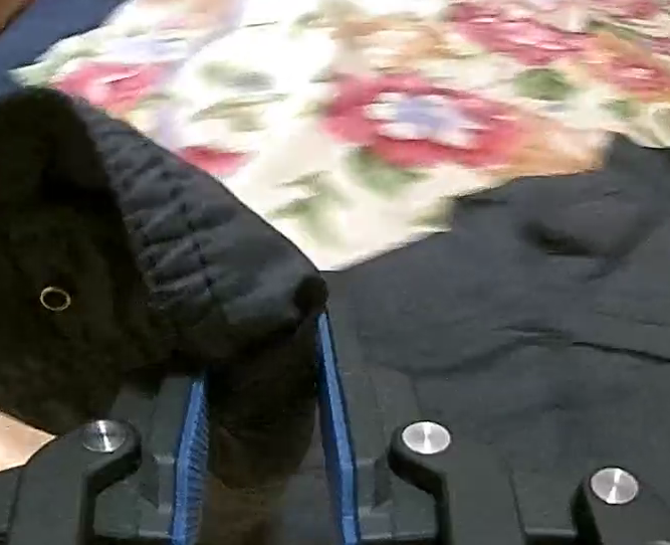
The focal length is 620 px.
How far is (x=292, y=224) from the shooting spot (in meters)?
0.416

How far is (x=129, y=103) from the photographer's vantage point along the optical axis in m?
0.531

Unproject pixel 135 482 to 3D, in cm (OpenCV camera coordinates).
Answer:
(-2.5, 2.9, 7.6)

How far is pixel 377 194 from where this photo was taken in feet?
1.489

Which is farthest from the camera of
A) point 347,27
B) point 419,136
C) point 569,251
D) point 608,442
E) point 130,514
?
point 347,27

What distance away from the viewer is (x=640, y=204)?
455mm

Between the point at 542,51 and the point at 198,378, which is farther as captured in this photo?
the point at 542,51

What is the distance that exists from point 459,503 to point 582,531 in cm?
1.7

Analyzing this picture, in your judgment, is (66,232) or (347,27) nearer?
(66,232)

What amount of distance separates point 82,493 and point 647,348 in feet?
1.176

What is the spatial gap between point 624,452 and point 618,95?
0.497 metres

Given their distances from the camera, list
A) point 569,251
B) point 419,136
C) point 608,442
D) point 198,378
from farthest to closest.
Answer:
point 419,136 > point 569,251 > point 608,442 > point 198,378

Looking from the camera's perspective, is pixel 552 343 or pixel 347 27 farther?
pixel 347 27

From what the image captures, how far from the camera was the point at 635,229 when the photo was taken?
0.435 meters

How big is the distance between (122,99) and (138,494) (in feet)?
1.734

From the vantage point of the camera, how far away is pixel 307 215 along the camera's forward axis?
427 millimetres

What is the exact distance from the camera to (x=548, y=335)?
335 millimetres

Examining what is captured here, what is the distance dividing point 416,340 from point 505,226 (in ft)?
0.341

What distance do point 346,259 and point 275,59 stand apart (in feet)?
1.007

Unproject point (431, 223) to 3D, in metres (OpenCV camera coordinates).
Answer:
(0.068, -0.033, 0.436)

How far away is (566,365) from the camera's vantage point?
322mm

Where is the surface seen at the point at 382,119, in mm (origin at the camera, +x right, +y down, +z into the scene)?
(43, -135, 538)

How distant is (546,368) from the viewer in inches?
12.63
